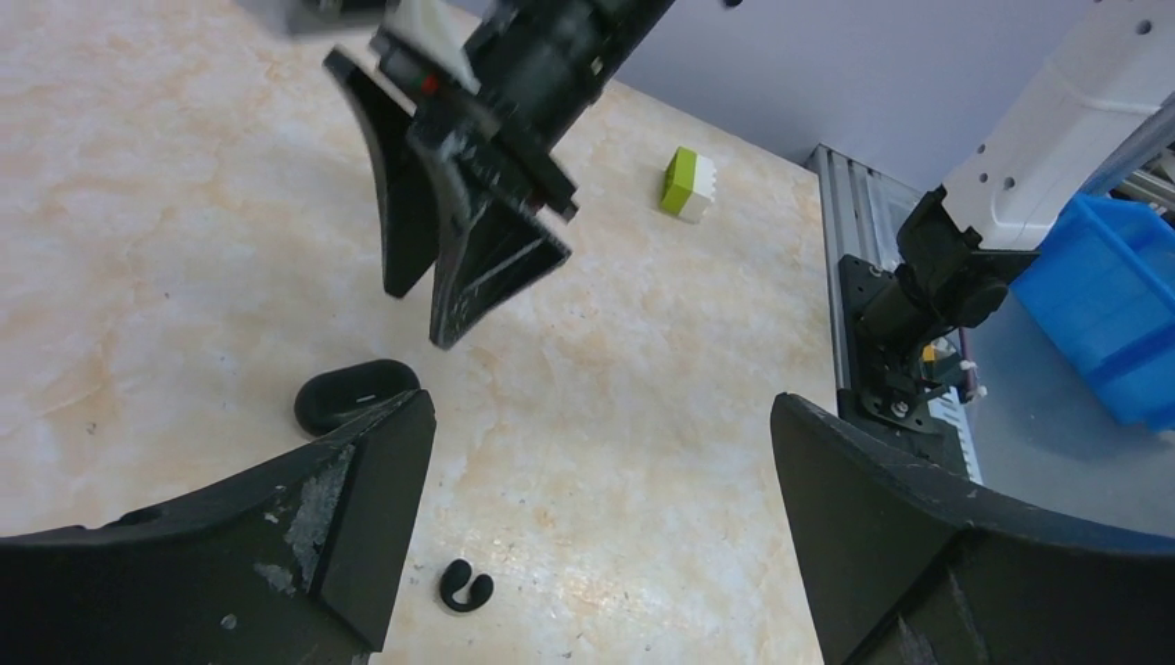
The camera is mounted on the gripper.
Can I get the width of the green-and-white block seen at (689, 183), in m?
0.049
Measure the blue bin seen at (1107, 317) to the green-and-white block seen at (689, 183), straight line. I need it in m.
0.455
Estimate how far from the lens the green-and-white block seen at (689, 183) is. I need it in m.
0.549
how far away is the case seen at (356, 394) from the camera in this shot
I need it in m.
0.333
